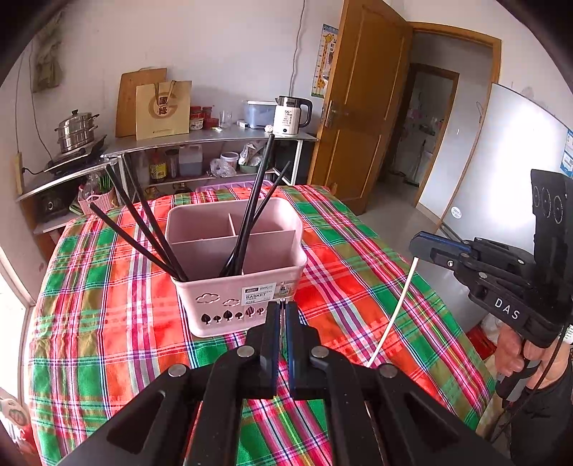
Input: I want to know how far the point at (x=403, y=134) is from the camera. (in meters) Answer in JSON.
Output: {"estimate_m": 2.754}
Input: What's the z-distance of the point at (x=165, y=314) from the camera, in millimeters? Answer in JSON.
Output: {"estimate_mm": 273}
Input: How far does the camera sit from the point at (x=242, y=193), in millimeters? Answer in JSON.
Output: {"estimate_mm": 567}
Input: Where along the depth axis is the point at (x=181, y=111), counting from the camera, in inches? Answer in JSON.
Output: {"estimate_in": 36.9}
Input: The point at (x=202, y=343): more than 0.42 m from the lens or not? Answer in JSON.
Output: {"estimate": false}
